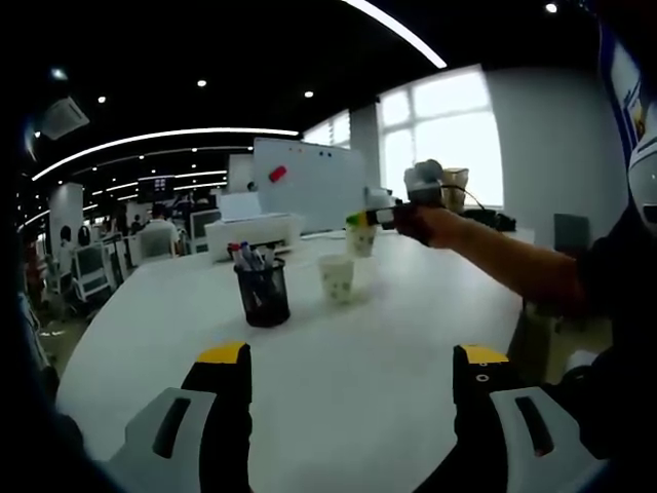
[request] How wide is the white paper cup at <336, 267> from the gripper's point of view?
[reply] 0.057 meters
[request] Work out how far the whiteboard at <320, 189> is from the camera's viewpoint.
[reply] 1.413 meters
[request] So how long's the white paper cup at <336, 267>?
[reply] 0.094 meters
[request] From the camera's point of view, is the white paper cup at <336, 267> or the pen holder at <263, 292> farther away?
[reply] the white paper cup
